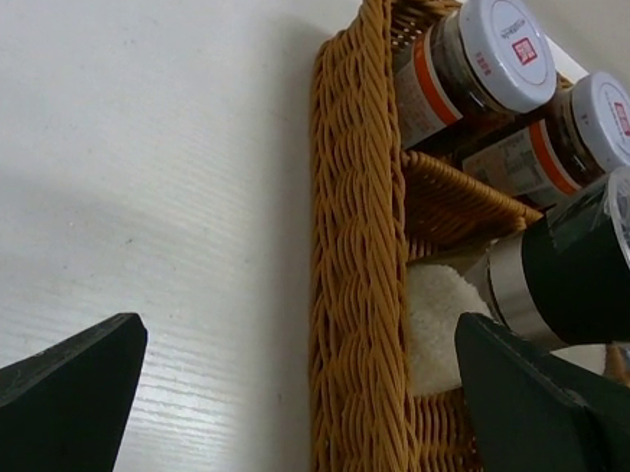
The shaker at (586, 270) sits 18 centimetres from the camera.
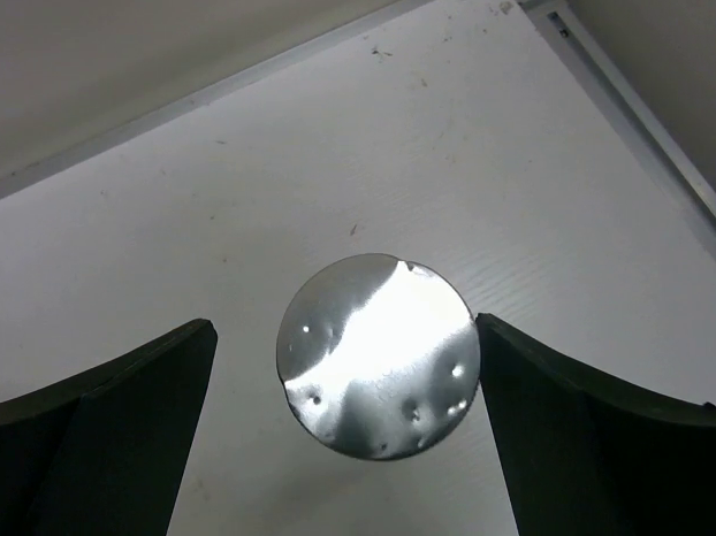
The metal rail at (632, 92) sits 32 centimetres from the camera.
